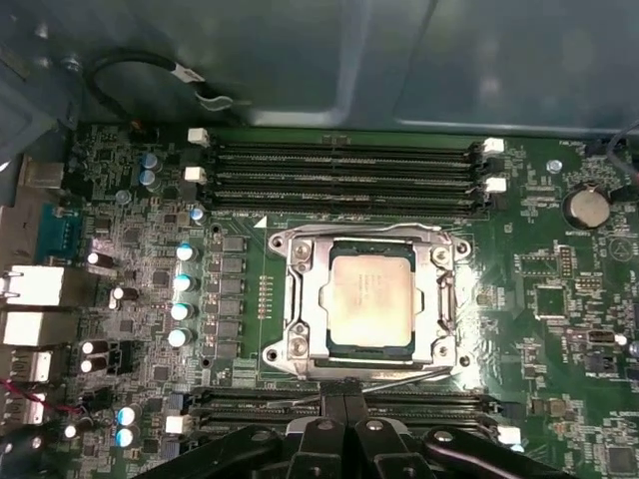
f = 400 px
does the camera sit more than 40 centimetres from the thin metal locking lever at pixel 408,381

no

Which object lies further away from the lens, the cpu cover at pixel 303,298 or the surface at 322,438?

cpu cover at pixel 303,298

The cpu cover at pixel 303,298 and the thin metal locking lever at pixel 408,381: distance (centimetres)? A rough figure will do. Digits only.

6

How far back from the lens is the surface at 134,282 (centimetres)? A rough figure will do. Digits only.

20

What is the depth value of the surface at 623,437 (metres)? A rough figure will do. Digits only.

0.19

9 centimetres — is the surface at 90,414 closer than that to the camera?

no

